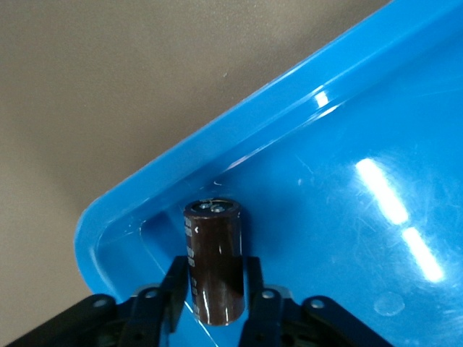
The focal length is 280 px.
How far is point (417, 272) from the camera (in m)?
0.15
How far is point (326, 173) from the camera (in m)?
0.14
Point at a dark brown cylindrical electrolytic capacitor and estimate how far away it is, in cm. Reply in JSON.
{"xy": [214, 262], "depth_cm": 13.3}
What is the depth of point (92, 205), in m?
0.14
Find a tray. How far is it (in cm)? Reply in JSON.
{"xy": [347, 238], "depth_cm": 15.2}
